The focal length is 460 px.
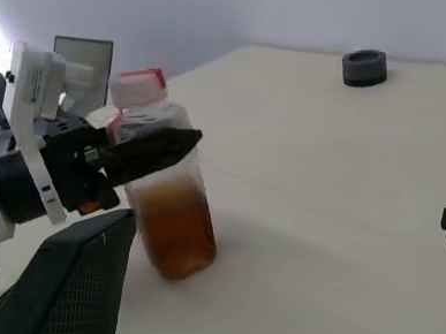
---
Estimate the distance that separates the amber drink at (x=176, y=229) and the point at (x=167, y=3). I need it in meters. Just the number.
0.722
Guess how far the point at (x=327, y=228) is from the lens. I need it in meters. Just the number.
0.384
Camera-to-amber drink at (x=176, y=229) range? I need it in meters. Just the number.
0.344
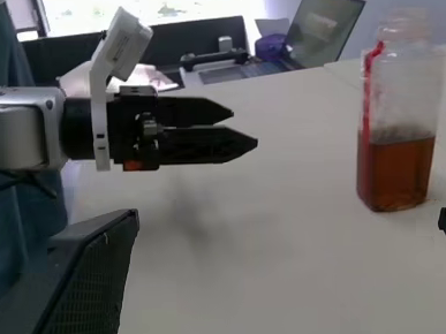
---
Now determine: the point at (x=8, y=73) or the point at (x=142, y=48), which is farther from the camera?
point at (x=8, y=73)
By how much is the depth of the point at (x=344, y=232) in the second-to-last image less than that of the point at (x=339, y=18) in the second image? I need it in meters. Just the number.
0.717
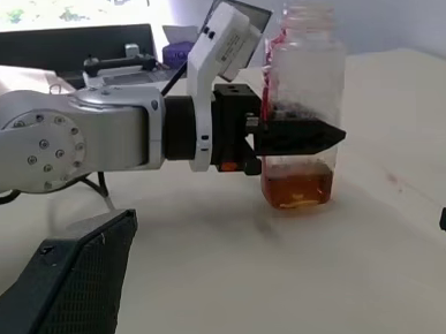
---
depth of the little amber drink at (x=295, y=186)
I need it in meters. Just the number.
0.377
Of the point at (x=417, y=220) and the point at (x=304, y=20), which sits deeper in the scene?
point at (x=417, y=220)
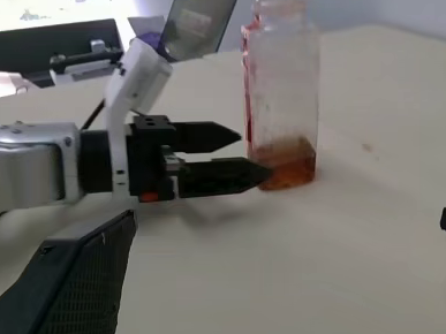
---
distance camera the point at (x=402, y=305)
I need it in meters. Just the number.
0.277
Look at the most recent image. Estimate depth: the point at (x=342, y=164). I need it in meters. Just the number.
0.439
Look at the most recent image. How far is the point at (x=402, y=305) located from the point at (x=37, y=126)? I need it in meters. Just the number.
0.284
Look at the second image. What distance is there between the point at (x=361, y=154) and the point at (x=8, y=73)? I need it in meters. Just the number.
0.772
